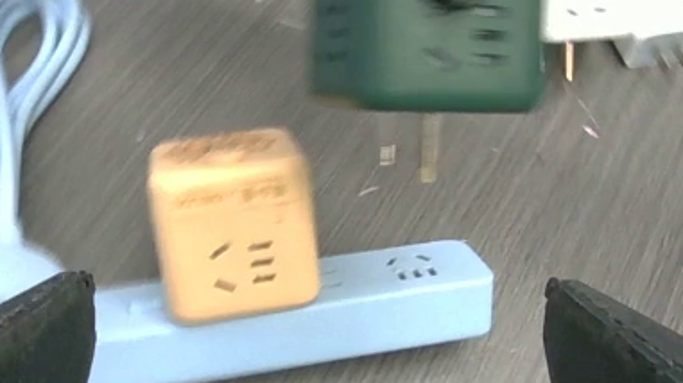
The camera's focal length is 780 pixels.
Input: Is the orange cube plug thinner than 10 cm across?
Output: Yes.
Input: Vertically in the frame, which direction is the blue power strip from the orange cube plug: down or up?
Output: down
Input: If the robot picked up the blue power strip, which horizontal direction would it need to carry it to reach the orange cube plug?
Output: left
